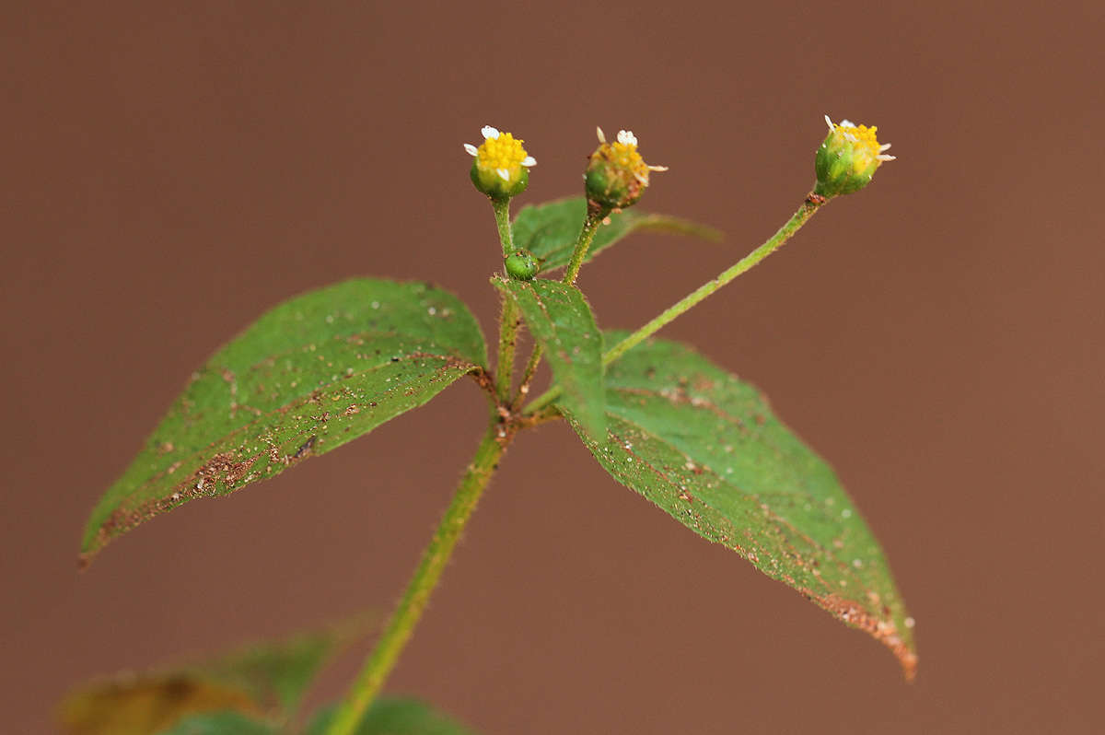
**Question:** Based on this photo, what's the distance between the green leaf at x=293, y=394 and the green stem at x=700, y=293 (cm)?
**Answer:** Roughly 2.8 centimetres.

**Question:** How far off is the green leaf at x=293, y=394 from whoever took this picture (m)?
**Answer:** Roughly 0.120 metres.

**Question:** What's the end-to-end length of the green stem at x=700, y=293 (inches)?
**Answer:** Roughly 1.0 inches.

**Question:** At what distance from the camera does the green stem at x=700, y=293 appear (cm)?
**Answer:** Roughly 12.0 centimetres.

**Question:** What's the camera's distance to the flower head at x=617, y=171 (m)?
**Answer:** Roughly 0.115 metres.

